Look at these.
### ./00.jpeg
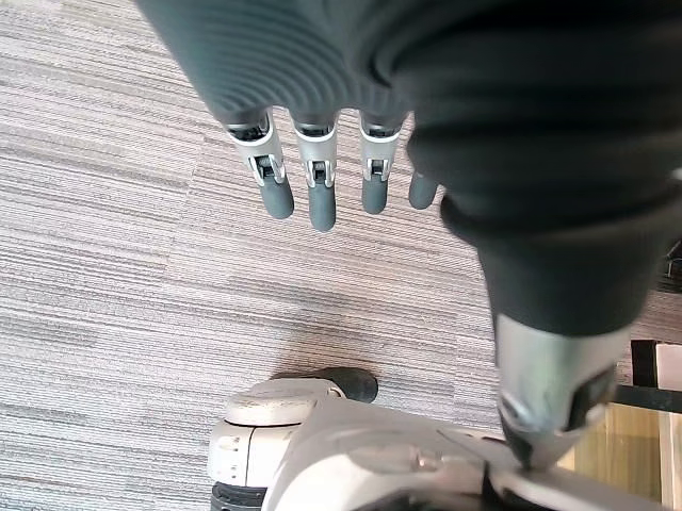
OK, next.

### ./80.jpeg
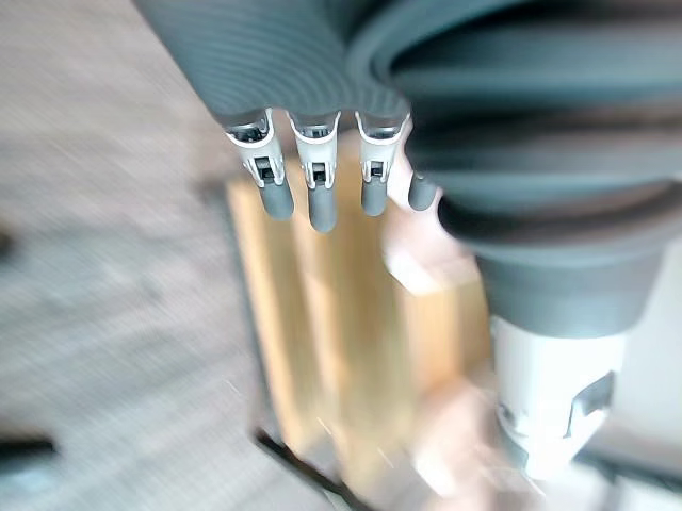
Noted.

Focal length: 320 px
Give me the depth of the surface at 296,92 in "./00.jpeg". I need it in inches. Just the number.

3

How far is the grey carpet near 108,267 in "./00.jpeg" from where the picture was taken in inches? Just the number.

20

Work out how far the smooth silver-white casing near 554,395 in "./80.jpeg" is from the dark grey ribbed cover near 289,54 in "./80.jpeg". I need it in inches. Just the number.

7

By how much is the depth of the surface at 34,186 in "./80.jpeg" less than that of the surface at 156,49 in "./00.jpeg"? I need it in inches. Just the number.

7

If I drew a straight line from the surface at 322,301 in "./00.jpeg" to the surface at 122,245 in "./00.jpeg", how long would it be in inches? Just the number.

13

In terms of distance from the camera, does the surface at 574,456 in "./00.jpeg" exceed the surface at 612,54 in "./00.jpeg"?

Yes

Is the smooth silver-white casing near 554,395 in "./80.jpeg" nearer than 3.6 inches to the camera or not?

No

